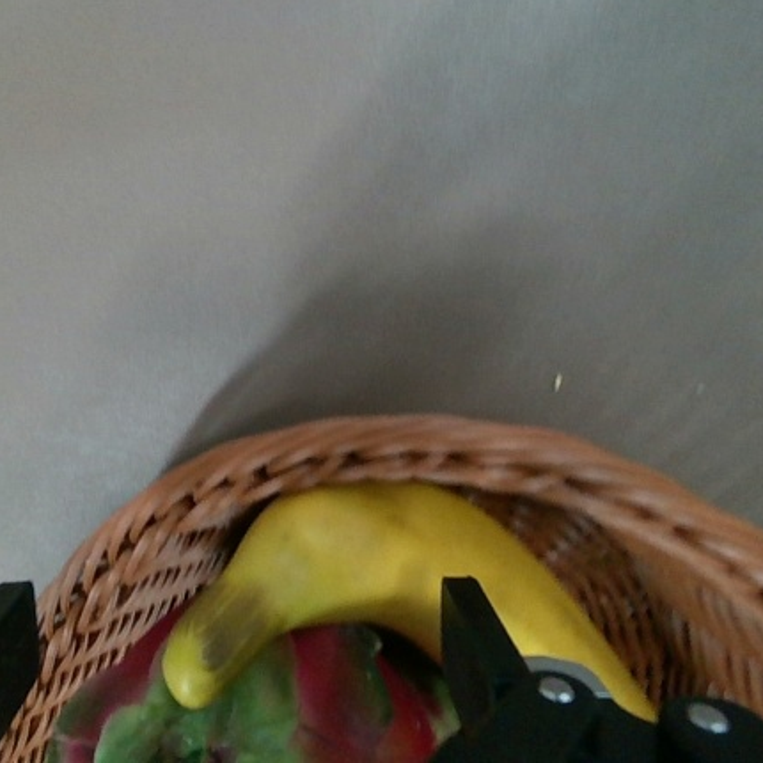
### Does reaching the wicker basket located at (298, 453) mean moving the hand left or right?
right

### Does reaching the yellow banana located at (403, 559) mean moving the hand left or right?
right

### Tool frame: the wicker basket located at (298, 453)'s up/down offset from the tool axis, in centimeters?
Move 3.0 centimeters up.

